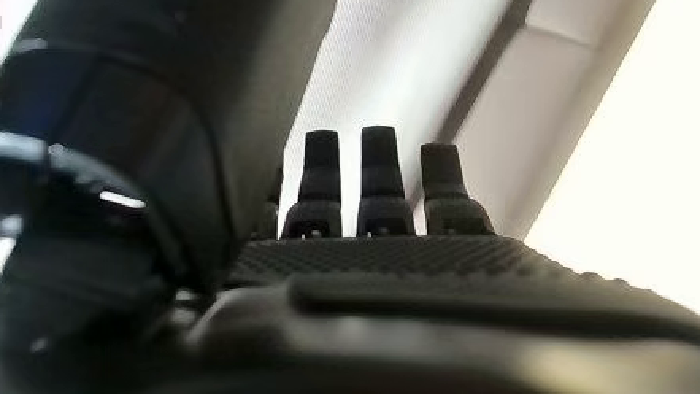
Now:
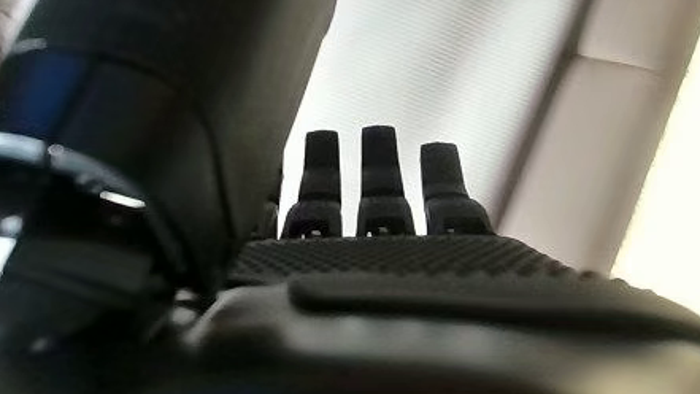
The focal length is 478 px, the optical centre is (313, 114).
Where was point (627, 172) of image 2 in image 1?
[552, 147]
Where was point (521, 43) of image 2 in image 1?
[462, 10]
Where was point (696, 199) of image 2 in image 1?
[621, 172]
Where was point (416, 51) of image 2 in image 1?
[352, 9]
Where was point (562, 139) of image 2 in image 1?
[494, 110]
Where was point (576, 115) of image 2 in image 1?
[510, 87]
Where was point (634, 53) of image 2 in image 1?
[575, 28]
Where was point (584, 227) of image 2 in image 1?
[504, 197]
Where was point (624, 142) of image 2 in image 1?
[553, 118]
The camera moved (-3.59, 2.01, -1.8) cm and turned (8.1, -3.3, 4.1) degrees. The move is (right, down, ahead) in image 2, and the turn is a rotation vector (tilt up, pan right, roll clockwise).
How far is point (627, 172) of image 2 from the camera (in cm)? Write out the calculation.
In image 1: (552, 147)
Lens distortion: small
Without the rotation = (552, 147) rotated by (-8.1, 3.3, -4.1) degrees = (597, 199)
Parallax in x = 597 - 627 = -30 px
Pixels from centre = 597 - 313 = 284 px
Depth = (focal length · move right - pixels from centre · move ahead) / parallax = (478 · (-3.59) - 284 · (-1.8)) / (-30) = (-1716.02 - (-511.2)) / (-30) = -1204.82 / (-30) = 40.2 cm
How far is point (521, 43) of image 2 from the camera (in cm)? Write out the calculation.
In image 1: (462, 10)
Lens distortion: small
Without the rotation = (462, 10) rotated by (-8.1, 3.3, -4.1) degrees = (484, 67)
Parallax in x = 484 - 521 = -37 px
Pixels from centre = 484 - 313 = 171 px
Depth = (focal length · move right - pixels from centre · move ahead) / parallax = (478 · (-3.59) - 171 · (-1.8)) / (-37) = (-1716.02 - (-307.8)) / (-37) = -1408.22 / (-37) = 38.1 cm
